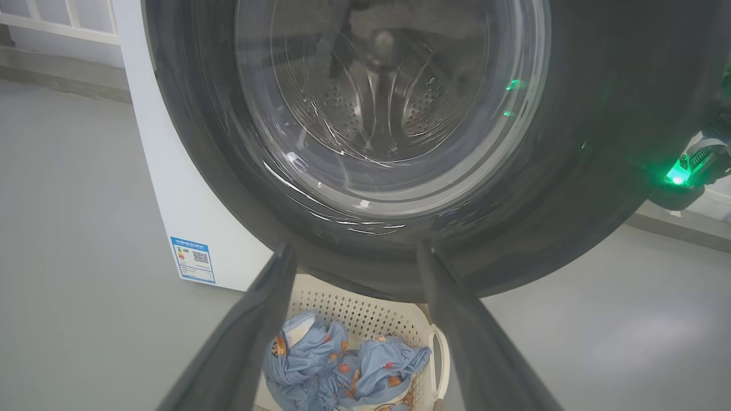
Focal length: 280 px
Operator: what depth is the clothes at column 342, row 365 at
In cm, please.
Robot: 47
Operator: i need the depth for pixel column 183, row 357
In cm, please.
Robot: 46
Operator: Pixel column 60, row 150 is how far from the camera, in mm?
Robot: 813
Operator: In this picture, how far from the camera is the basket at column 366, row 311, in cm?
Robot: 52
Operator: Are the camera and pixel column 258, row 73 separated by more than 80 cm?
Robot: nope
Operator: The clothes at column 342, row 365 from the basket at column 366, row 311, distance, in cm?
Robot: 10
